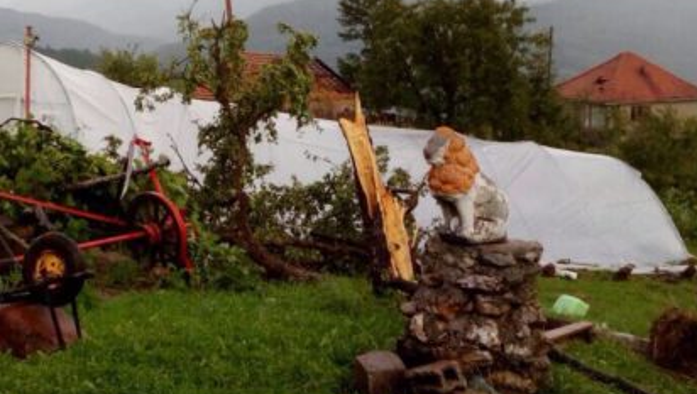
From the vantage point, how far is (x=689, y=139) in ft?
83.5

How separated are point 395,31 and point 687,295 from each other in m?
14.6

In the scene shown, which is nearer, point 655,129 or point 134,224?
point 134,224

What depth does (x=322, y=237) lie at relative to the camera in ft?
38.0

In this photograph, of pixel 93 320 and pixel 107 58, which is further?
pixel 107 58

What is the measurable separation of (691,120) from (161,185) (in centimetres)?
2126

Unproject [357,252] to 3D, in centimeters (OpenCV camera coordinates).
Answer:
(11, 71, 1127)

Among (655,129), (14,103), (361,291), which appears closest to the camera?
(361,291)

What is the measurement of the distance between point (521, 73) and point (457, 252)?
22216 mm

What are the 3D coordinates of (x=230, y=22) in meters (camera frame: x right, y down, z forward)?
(-1.36, -2.01, 10.15)

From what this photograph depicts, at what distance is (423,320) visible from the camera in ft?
21.8

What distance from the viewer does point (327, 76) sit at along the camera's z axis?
40631 mm

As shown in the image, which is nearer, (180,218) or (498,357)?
(498,357)

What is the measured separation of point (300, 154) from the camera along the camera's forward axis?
17.6m

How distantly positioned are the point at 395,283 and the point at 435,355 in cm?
134

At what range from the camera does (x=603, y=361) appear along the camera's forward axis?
7.89 metres

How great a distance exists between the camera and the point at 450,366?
6.21 m

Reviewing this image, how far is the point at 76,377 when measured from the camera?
231 inches

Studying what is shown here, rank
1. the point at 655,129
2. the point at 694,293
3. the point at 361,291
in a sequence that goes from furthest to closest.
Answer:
the point at 655,129
the point at 694,293
the point at 361,291

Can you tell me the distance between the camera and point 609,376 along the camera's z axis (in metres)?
7.09

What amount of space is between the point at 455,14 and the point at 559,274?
43.4 ft

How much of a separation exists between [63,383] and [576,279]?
11305mm

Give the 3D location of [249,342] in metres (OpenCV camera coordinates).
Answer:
(-0.79, 1.16, 7.02)
